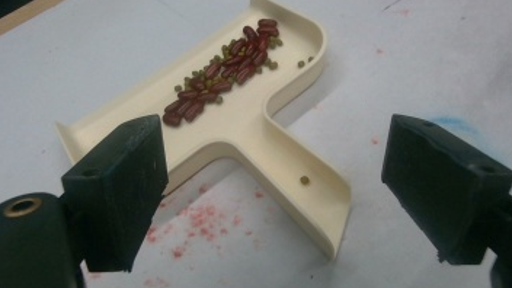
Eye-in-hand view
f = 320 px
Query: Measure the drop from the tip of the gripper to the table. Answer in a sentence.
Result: I'd estimate 6 cm.
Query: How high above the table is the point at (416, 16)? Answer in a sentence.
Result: Its height is 0 cm.
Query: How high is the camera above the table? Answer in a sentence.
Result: The camera is at 15 cm.
